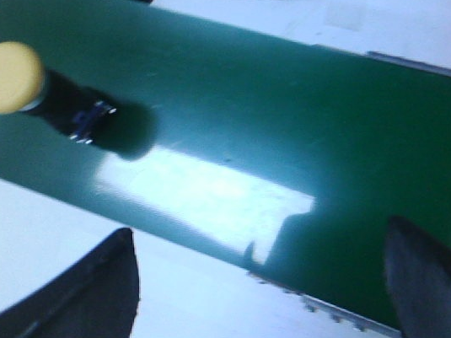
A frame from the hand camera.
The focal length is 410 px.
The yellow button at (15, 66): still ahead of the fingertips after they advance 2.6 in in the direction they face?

Yes.

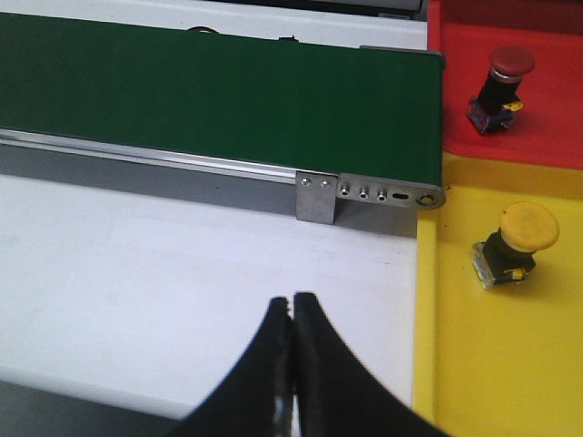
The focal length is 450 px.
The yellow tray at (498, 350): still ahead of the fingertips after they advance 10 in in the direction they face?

No.

